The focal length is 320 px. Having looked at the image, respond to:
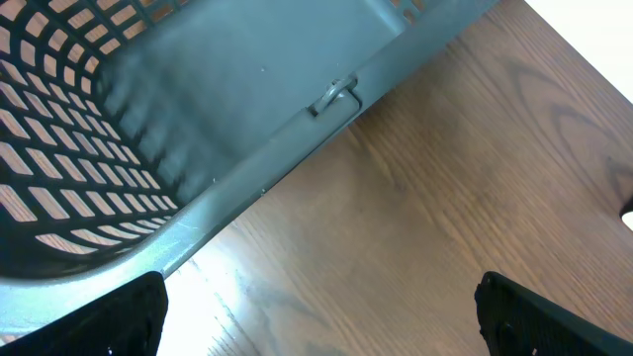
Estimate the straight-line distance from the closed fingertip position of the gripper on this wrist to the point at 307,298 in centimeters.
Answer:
31.7

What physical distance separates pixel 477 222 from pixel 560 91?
0.236 meters

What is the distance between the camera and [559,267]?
0.423 metres

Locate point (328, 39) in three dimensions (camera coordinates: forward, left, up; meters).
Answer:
(0.420, -0.013, 0.183)

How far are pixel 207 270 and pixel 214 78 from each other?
235mm

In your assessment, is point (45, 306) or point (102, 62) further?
point (102, 62)

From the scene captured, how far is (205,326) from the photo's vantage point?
37.8 cm

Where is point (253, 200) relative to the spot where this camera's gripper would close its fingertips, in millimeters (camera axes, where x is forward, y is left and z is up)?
(36, 26, 25)

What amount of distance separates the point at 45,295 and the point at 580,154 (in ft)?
1.908

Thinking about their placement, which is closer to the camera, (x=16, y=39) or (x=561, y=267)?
(x=16, y=39)

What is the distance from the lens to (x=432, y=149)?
43.3 centimetres

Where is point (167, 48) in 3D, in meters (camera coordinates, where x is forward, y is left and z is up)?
(0.396, 0.188, 0.161)

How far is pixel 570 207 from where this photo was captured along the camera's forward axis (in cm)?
43.8

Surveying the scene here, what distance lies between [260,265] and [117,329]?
323 mm

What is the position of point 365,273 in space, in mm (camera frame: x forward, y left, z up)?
(402, -58, -119)

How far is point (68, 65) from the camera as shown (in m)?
0.334

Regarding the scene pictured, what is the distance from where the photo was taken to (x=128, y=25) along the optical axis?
357mm

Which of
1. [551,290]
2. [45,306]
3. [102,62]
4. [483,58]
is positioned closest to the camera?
[45,306]

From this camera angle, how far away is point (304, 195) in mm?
409

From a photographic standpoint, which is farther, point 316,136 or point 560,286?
point 560,286

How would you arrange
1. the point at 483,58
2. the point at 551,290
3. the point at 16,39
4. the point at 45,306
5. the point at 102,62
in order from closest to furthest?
the point at 45,306
the point at 16,39
the point at 102,62
the point at 551,290
the point at 483,58

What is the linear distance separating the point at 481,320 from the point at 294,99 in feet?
1.146

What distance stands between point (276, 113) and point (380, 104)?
14.3 centimetres

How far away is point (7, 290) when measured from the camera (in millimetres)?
114

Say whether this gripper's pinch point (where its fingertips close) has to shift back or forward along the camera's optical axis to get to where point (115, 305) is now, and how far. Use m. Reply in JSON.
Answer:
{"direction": "back", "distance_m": 0.019}

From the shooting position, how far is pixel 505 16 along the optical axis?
1.558 feet

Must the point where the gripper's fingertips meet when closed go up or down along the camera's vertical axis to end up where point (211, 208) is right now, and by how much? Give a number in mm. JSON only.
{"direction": "up", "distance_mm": 22}
